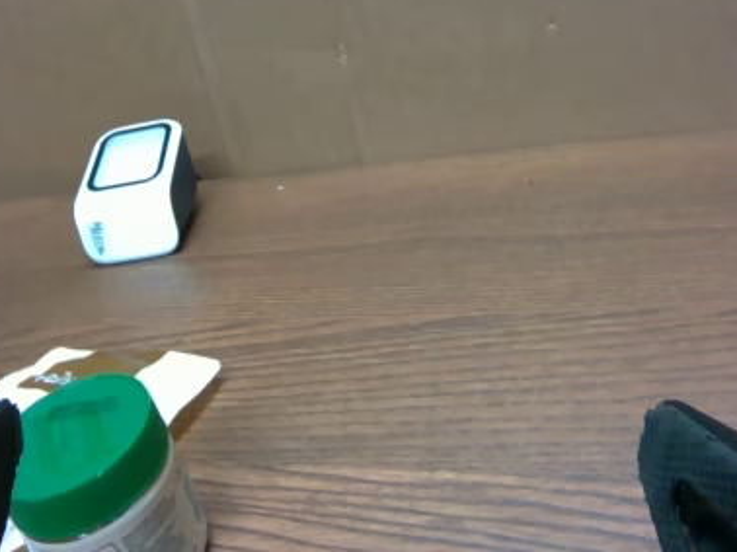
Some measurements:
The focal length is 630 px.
<question>Aligning with the jar at (106, 500). Lateral correction? Vertical correction?
(A) right by 0.089 metres / down by 0.131 metres (B) left by 0.089 metres / up by 0.131 metres (C) right by 0.089 metres / up by 0.131 metres (D) left by 0.089 metres / down by 0.131 metres</question>
<answer>D</answer>
<question>Approach-axis distance from fingertips to the jar at (106, 500), please.
(A) 0.141 metres (B) 0.096 metres</question>
<answer>B</answer>
